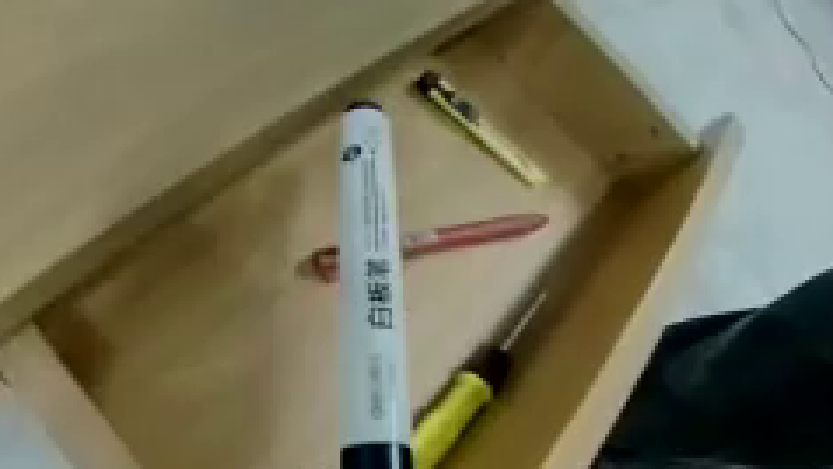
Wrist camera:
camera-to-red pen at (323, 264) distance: 25.4 centimeters
